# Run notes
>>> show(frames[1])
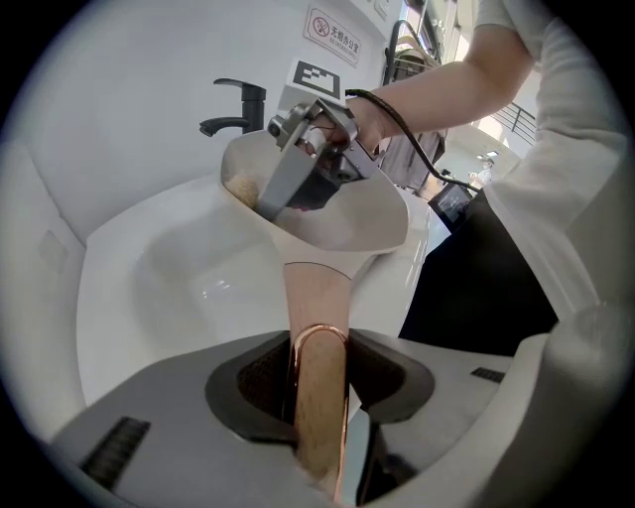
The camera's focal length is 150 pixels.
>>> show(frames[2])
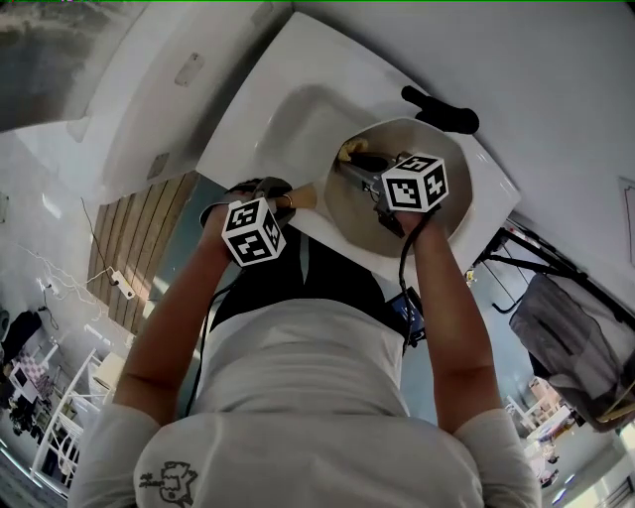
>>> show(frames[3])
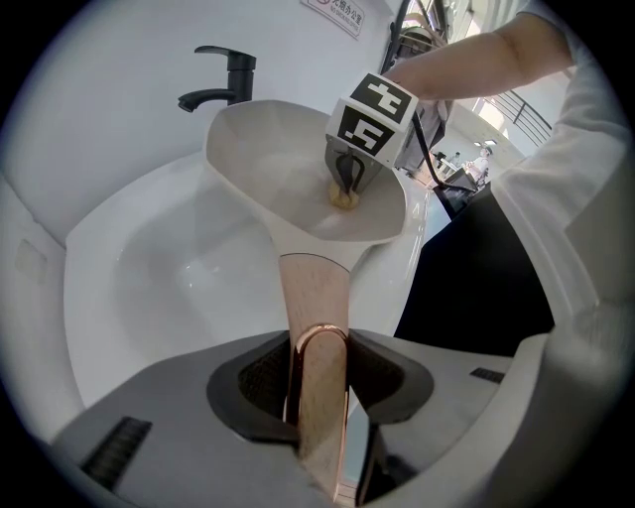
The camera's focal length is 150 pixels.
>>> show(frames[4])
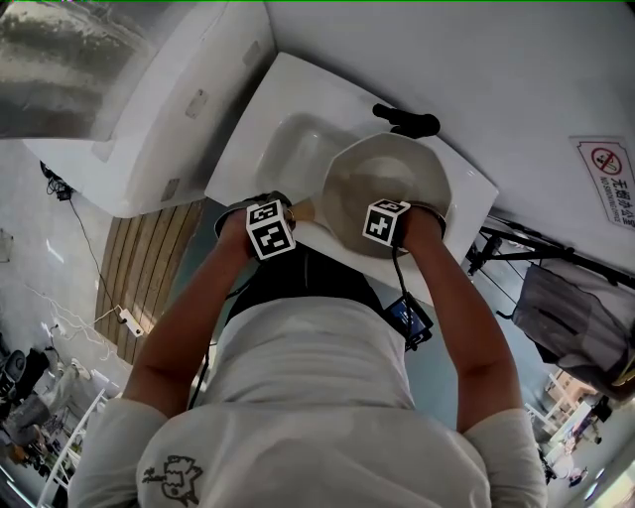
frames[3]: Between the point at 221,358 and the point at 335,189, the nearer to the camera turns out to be the point at 221,358.
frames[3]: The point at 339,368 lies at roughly 73 millimeters from the camera.
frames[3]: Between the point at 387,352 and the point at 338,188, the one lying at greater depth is the point at 338,188.
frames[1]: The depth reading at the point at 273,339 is 75 millimeters.
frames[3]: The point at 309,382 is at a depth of 67 millimeters.
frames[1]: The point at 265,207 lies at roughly 136 millimeters from the camera.
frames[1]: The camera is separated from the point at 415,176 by 693 millimeters.
